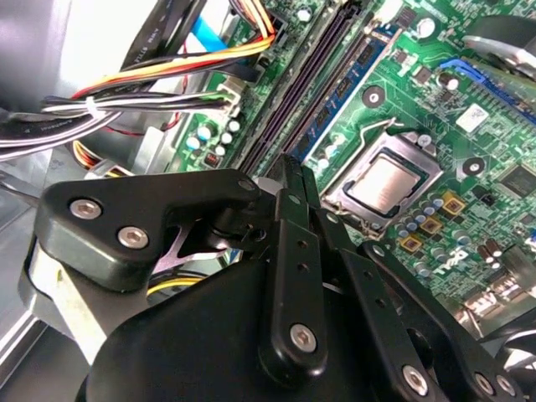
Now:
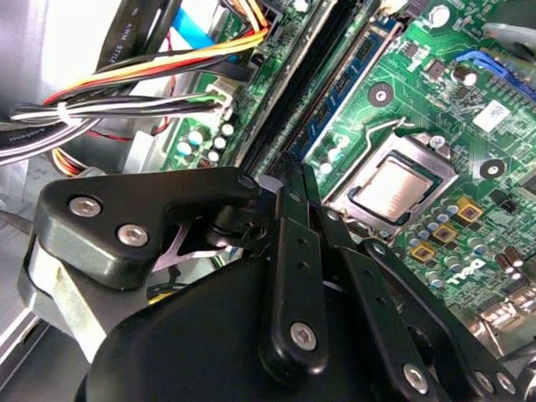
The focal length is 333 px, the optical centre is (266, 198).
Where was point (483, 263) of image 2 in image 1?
[466, 254]
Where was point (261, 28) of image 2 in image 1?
[269, 34]
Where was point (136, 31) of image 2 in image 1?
[161, 35]
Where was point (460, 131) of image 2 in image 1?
[444, 131]
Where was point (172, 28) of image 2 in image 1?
[190, 33]
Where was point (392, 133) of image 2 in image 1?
[384, 132]
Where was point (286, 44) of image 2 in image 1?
[289, 50]
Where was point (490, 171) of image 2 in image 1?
[471, 168]
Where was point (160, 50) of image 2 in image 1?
[178, 52]
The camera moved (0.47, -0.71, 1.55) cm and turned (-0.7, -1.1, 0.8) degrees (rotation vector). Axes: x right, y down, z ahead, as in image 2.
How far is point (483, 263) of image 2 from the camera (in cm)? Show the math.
Match in image 1: (466, 254)
Lens distortion: small
Without the rotation = (466, 254) rotated by (0.7, 1.1, -0.8) degrees = (475, 248)
Shift in y = 248 - 263 = -15 px
Pixels from centre = 248 - 198 = 50 px
Depth = (focal length · move down - pixels from centre · move ahead) / shift = (333 · (-0.71) - 50 · 1.55) / (-15) = (-236.43 - 77.5) / (-15) = -313.93 / (-15) = 20.9 cm
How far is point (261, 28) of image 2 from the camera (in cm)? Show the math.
Match in image 1: (269, 34)
Lens distortion: small
Without the rotation = (269, 34) rotated by (0.7, 1.1, -0.8) degrees = (273, 29)
Shift in x = 273 - 261 = 12 px
Pixels from centre = 273 - 266 = 7 px
Depth = (focal length · move right - pixels from centre · move ahead) / shift = (333 · 0.47 - 7 · 1.55) / 12 = (156.51 - 10.85) / 12 = 145.66 / 12 = 12.1 cm
